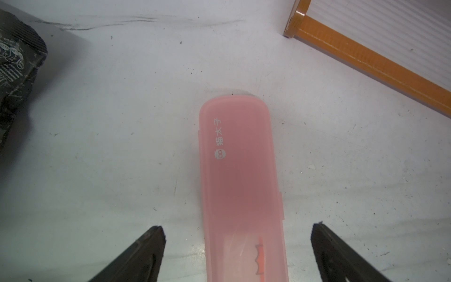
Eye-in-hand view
<question>gripper axis vs the pink pencil case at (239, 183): inside 0.8 cm? Write 1 for yes and 0 for no.</question>
<answer>0</answer>
<question>How far must the jaws travel forward to reach the level of the pink pencil case? Answer in a sentence.</question>
<answer>The along-axis distance from the fingertips to the pink pencil case works out to 6.1 cm.</answer>
